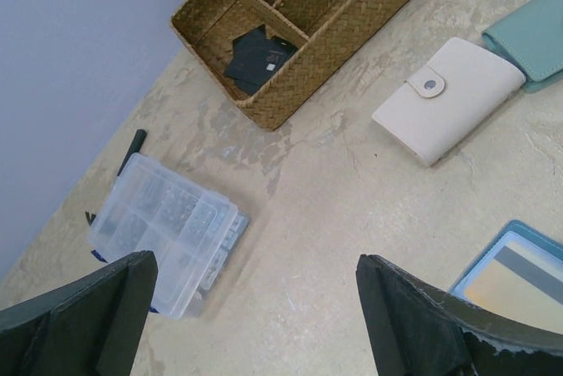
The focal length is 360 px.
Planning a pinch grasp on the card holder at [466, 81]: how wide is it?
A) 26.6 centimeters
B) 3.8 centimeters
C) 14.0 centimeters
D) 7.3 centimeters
D)
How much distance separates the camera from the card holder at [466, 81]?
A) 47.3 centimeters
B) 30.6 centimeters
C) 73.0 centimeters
B)
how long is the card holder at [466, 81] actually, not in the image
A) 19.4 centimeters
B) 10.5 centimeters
B)
